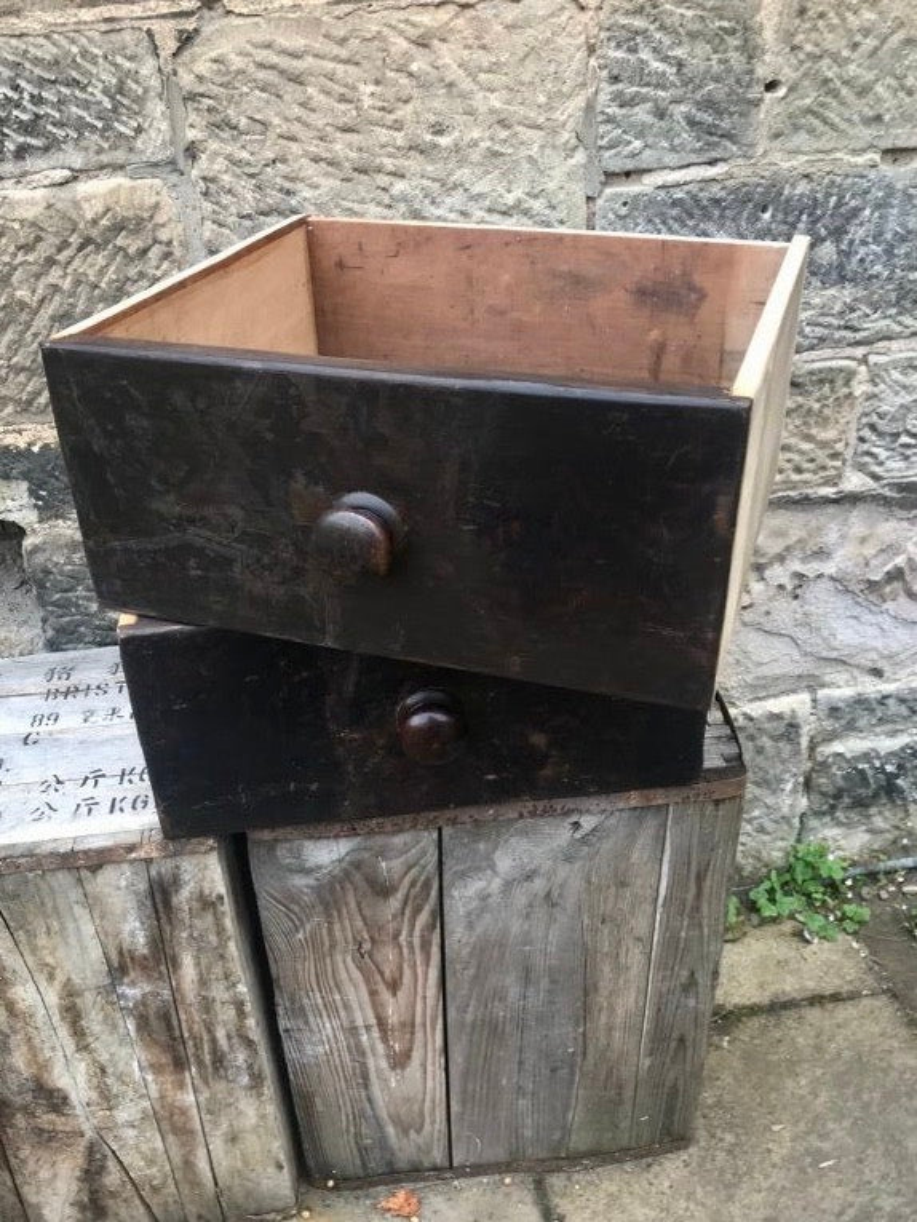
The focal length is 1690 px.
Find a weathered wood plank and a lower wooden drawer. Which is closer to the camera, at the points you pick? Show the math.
Weathered wood plank: pixel (222, 1034), depth ≈ 157.9 cm
Lower wooden drawer: pixel (369, 733), depth ≈ 141.9 cm
Compare the depths: 141.9 < 157.9
Closer to the camera: lower wooden drawer
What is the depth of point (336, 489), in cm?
125.5
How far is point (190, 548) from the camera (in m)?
1.313
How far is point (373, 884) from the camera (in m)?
1.552
